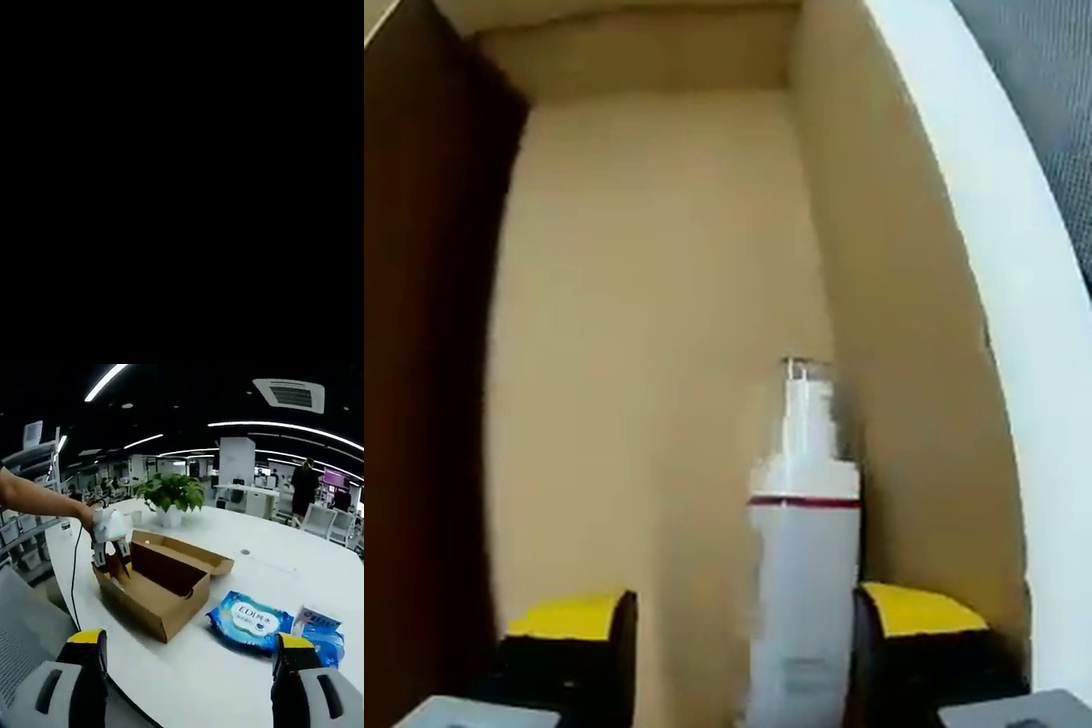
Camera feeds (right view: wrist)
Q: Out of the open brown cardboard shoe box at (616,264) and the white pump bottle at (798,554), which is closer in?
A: The white pump bottle.
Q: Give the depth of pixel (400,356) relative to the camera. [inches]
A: Approx. 5.1in.
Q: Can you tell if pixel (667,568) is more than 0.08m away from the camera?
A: Yes.
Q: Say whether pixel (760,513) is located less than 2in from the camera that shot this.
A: No.
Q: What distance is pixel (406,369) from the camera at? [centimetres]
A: Approx. 13.3cm.
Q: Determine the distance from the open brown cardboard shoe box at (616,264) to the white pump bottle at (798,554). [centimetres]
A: Approx. 11.7cm.
